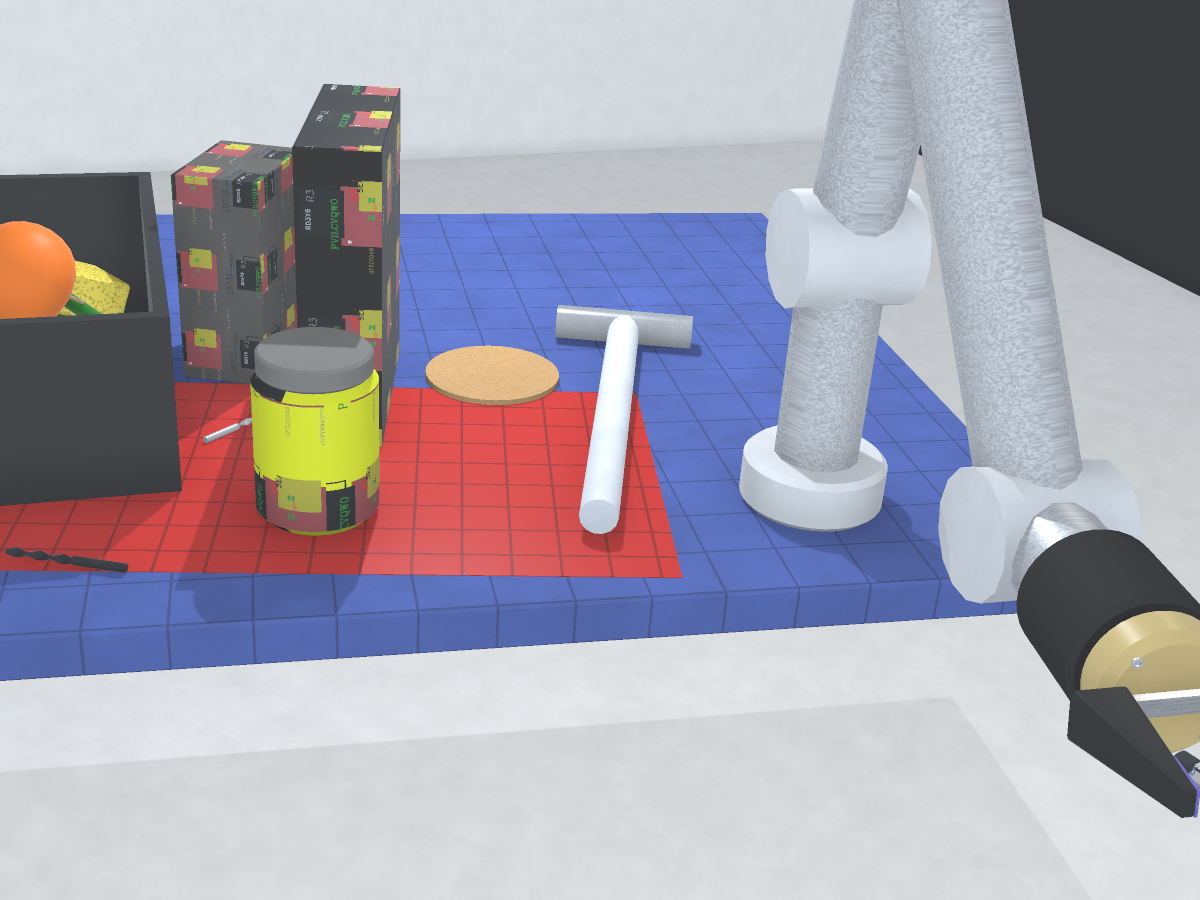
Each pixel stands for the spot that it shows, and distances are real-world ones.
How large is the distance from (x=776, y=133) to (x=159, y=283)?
424.5 cm

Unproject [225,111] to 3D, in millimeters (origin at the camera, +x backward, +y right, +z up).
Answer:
(-4263, -1077, 974)

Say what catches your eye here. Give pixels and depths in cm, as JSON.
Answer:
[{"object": "box", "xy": [233, 256], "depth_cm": 105.1}, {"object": "jar", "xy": [315, 430], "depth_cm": 87.1}]

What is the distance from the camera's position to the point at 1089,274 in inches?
157.13

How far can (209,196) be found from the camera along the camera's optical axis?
103.4 centimetres

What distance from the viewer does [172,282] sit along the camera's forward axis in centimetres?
126.9

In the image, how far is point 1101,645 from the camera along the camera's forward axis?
2.127ft

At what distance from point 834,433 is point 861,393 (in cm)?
3.0

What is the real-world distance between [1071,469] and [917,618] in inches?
7.24

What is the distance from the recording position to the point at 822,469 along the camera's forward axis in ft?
3.13

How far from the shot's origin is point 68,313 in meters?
1.04

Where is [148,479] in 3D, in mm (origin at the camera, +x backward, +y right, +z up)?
(-937, -286, -19)

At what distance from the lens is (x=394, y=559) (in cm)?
89.1

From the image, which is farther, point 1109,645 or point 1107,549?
point 1107,549

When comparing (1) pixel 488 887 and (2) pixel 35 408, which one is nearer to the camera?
(2) pixel 35 408

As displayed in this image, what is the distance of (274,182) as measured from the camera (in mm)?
1059

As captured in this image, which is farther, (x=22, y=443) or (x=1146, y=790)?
(x=22, y=443)

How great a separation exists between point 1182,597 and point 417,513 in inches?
18.57
